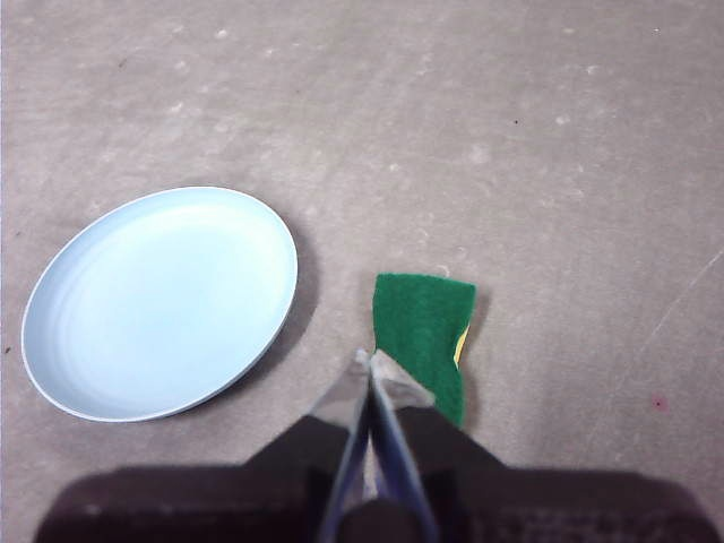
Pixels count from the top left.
What's the z-distance of the sponge at x=429, y=341 from the camera? [centimeters]
31.1 centimeters
Distance from camera: which is greater, point x=250, y=441 or the plate at x=160, y=303?
The plate at x=160, y=303
is point x=410, y=430 behind point x=322, y=505 depth-wise
Yes
Depth of point x=105, y=460 from the viewer? [centimeters]
32.2 centimeters
Could you estimate how much farther point x=281, y=118 is from the camera than point x=391, y=325? [centimeters]
18.3 centimeters
How far back from the lens is point x=428, y=103? [centimeters]
49.7 centimeters
